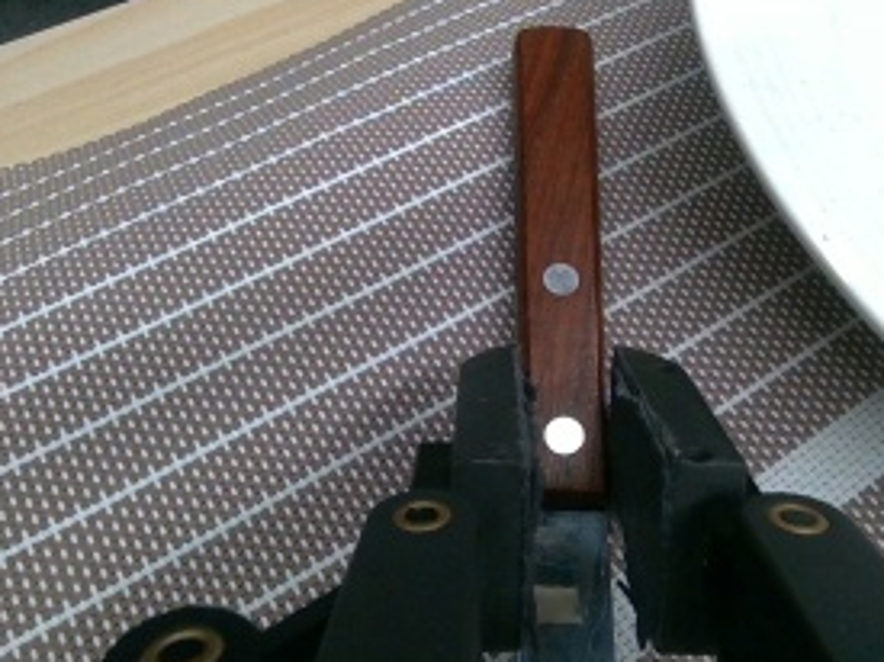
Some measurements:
need width of the wooden utensil handle
A rough figure will do.
Answer:
That'd be about 0.01 m.
If I'm looking through this camera, how far away is the placemat? A rough figure will do.
Answer:
Its depth is about 0.12 m.
